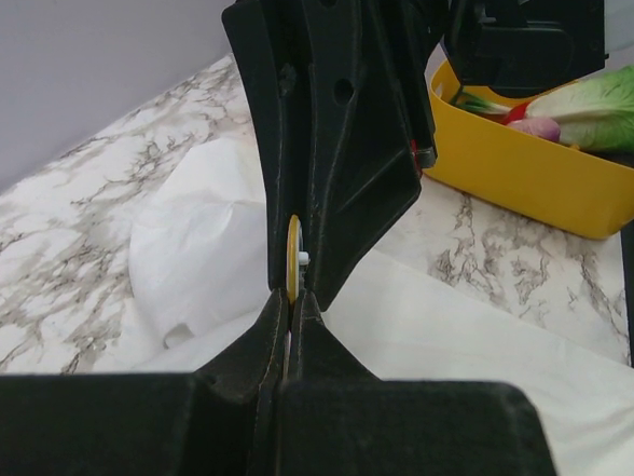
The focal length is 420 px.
straight-line distance the spot at pixel (600,191) to the brooch near (292,254): 18.9 in
the brooch near (292,254) camera distance: 6.1 in
the spot at pixel (10,330)-the spot at pixel (354,114) closer to camera: The spot at pixel (354,114)
Distance (the spot at pixel (45,11), the spot at pixel (354,114)): 19.3 in
